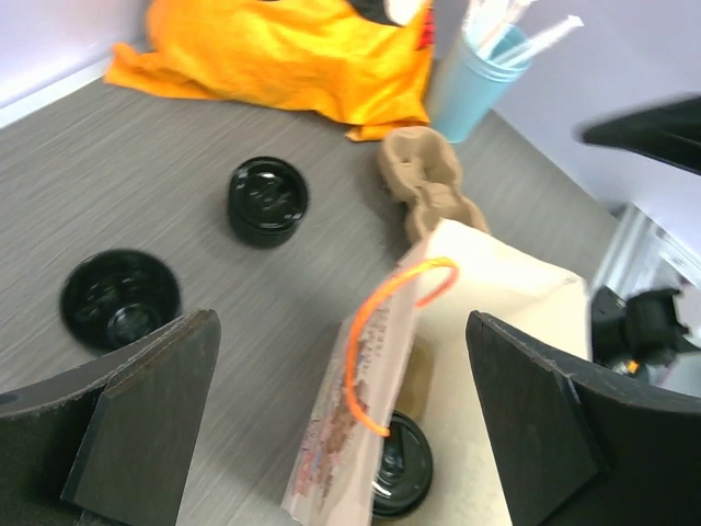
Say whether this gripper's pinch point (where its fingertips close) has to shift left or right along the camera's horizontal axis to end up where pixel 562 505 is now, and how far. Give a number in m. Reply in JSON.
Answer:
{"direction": "right", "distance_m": 0.045}

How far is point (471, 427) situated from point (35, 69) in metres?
0.623

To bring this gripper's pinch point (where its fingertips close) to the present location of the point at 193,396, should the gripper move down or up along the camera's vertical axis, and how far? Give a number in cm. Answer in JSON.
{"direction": "down", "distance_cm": 2.0}

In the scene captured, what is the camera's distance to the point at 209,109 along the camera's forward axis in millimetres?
577

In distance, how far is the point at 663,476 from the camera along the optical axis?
59 mm

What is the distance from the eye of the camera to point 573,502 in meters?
0.081

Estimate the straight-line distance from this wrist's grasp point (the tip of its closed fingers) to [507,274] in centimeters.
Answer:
20.6

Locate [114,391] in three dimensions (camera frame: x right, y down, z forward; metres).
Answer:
(-0.046, 0.024, 0.082)

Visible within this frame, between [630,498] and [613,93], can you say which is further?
[613,93]

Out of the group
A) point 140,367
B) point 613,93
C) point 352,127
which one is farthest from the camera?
point 613,93

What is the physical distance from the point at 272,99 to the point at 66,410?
0.578 metres

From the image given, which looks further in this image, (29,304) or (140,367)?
(29,304)

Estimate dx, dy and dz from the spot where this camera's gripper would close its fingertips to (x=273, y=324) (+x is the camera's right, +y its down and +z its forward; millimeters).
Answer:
(-87, 51, 347)

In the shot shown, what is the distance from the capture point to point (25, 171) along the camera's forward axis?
1.551 feet

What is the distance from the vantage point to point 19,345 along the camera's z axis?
0.411 metres

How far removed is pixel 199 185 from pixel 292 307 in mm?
191

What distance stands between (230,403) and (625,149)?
41.1 cm

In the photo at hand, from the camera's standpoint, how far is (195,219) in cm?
51.3

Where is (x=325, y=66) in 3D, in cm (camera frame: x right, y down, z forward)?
(-3.2, -25.1, 54.0)

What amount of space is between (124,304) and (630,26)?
29.73 inches

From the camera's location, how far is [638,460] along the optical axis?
63mm

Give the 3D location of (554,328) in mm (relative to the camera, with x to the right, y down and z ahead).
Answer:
(148, 46, 311)

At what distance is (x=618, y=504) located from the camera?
7.0 cm

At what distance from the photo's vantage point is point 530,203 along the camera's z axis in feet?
2.306

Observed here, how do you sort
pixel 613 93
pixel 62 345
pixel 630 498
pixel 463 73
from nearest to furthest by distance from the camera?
pixel 630 498, pixel 62 345, pixel 463 73, pixel 613 93

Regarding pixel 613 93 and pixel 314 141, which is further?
pixel 613 93

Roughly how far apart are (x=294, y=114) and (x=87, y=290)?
14.89 inches
